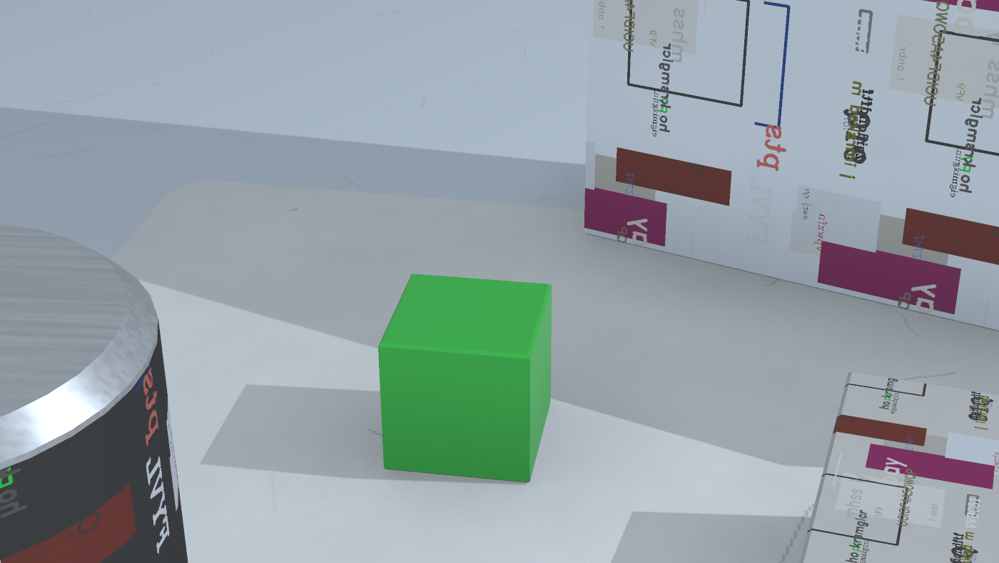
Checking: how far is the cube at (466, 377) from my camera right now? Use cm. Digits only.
37.0
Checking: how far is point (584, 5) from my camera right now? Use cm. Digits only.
69.3
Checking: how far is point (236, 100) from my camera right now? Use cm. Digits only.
59.9
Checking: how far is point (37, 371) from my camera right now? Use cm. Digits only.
21.8
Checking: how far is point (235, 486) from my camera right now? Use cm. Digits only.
38.2
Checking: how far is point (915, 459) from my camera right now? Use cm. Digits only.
32.0
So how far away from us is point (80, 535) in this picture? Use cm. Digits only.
21.9
